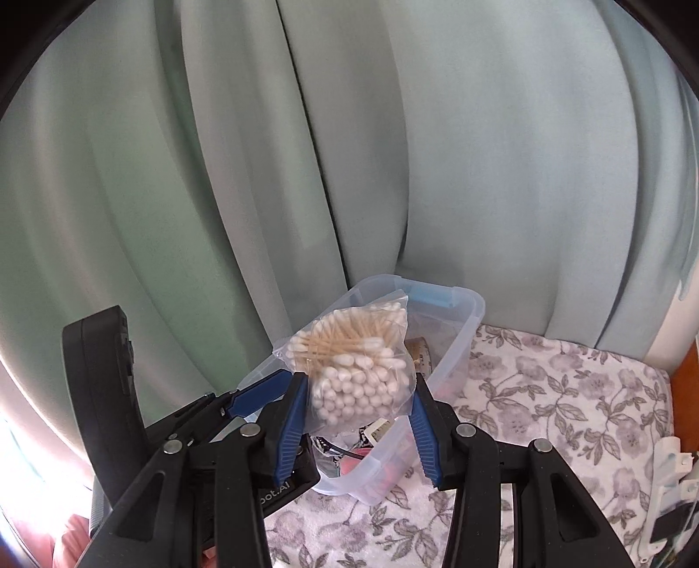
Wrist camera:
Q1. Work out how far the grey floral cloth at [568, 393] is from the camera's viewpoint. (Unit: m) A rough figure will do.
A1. The grey floral cloth at [568, 393] sits about 0.31 m away.

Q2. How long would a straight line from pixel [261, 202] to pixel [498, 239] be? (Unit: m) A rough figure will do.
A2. Roughly 0.35 m in a straight line.

